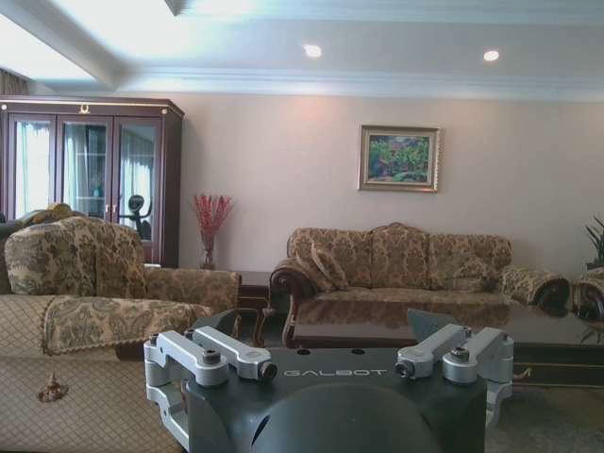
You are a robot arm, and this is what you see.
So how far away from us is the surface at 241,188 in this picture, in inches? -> Close to 138.6 inches.
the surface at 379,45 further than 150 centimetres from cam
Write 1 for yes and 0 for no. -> 1
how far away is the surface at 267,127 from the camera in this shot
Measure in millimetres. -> 3503 millimetres from the camera.
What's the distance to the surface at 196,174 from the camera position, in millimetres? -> About 3518 millimetres from the camera.
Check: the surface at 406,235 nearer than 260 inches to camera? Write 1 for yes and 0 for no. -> 1
